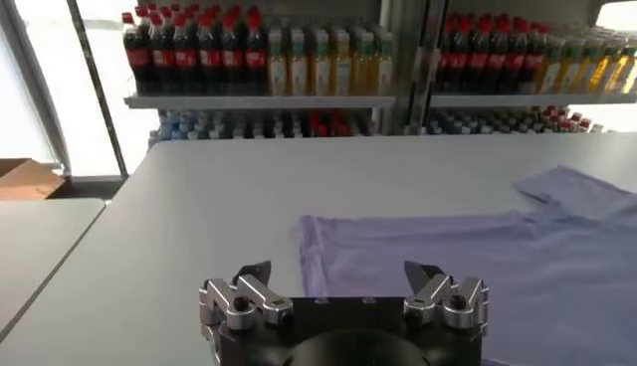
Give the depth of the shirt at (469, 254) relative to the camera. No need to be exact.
The estimated depth of the shirt at (469, 254) from the camera is 0.4 m.
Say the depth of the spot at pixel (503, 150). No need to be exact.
As far as I can tell, the spot at pixel (503, 150) is 0.6 m from the camera.
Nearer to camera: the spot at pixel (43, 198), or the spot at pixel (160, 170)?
Comparing the spot at pixel (43, 198) and the spot at pixel (160, 170), the smaller distance from the camera belongs to the spot at pixel (160, 170).
